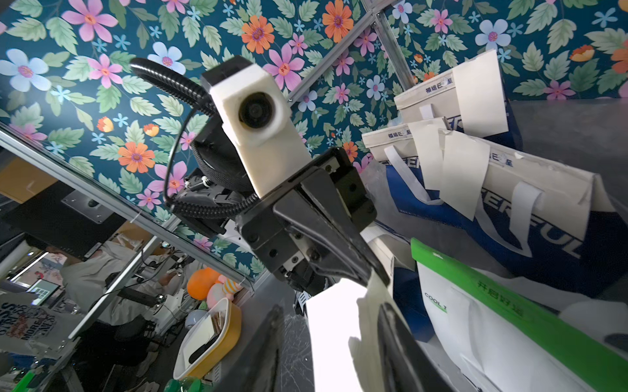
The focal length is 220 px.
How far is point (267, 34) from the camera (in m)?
0.70
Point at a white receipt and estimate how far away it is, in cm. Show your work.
Position in the image: (465, 161)
Edges: (442, 172), (484, 178)
Size in the image = √((484 - 442)² + (178 - 172)²) = 42 px
Actual size ≈ 6.5 cm
Distance = focal length · actual size / size in the image = 220 · 6.5 / 42 = 34.0 cm
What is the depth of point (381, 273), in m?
0.11
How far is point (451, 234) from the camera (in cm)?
52.2
